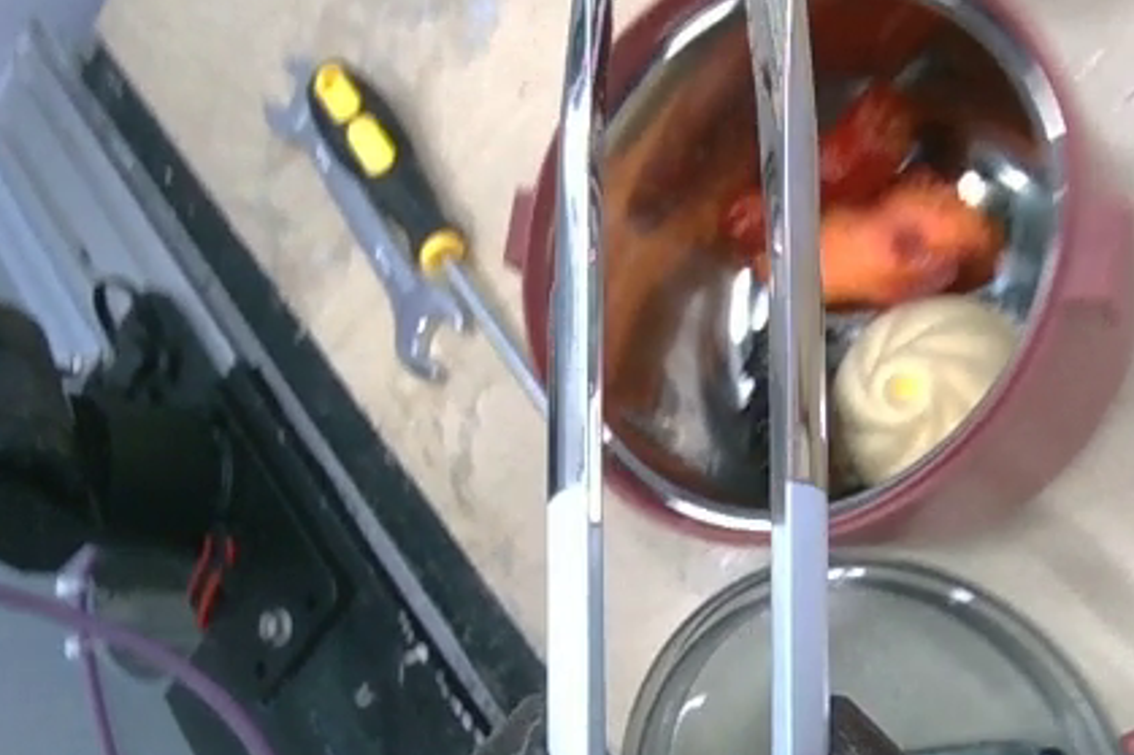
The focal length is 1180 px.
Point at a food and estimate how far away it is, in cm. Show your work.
Pixel: (918, 372)
Endpoints: (845, 445), (986, 304)
Apparent span = sqrt((986 - 845)**2 + (445 - 304)**2) = 199 px
Actual span ~ 5.4 cm
Depth = focal length * actual span / apparent span = 1180 * 5.4 / 199 = 32.0 cm
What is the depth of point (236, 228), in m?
0.530
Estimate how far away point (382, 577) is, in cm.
46.4
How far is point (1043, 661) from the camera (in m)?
0.285
